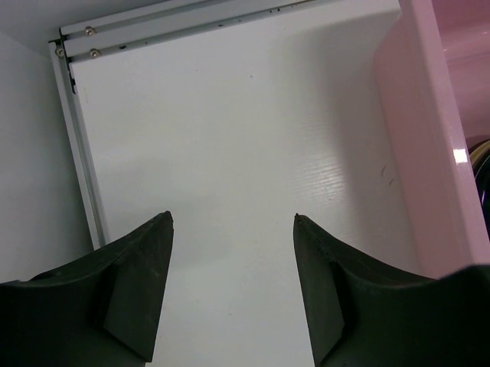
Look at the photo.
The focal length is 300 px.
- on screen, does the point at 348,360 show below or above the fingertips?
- In the photo, the point at 348,360 is below the fingertips.
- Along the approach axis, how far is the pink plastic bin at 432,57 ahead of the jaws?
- Around 13.0 centimeters to go.
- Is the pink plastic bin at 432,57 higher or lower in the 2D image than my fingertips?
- In the 2D image, the pink plastic bin at 432,57 appears higher than the fingertips.
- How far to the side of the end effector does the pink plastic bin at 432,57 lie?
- Around 14.5 centimeters to the right.
